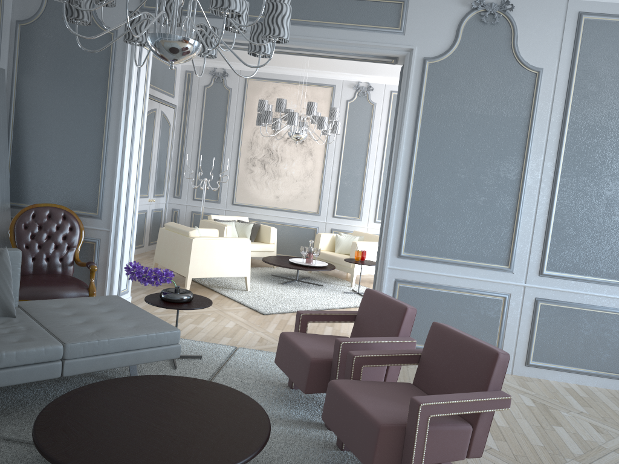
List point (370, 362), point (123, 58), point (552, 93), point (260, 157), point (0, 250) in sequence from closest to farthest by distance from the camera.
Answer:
point (370, 362)
point (0, 250)
point (552, 93)
point (123, 58)
point (260, 157)

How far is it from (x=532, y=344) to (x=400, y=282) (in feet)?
3.38

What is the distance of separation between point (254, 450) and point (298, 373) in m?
0.81

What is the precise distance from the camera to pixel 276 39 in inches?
87.8

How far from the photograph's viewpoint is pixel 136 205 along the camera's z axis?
437 cm

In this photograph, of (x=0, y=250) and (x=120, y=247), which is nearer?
(x=0, y=250)

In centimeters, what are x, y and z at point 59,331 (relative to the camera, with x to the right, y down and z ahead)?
(-120, 52, 257)

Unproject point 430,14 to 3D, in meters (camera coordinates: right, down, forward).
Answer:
(0.85, -1.47, 3.78)

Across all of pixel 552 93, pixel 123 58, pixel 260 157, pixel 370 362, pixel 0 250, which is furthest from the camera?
pixel 260 157

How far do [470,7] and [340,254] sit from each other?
3709 mm

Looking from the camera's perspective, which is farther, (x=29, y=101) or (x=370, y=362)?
(x=29, y=101)

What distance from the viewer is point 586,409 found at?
3.36 m

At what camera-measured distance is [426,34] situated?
12.4 ft

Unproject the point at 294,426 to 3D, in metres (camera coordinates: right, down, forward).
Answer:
(-0.07, 1.01, 2.66)

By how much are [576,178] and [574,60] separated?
81cm

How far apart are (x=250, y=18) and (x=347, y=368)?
2672 mm

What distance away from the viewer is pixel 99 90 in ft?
13.4

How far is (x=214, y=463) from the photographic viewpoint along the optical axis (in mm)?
1816

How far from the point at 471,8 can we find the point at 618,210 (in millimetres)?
1743

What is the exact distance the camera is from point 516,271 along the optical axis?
383 centimetres

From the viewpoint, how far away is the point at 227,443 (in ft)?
6.41

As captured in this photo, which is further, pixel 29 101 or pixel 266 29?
pixel 29 101

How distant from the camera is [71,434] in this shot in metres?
1.90
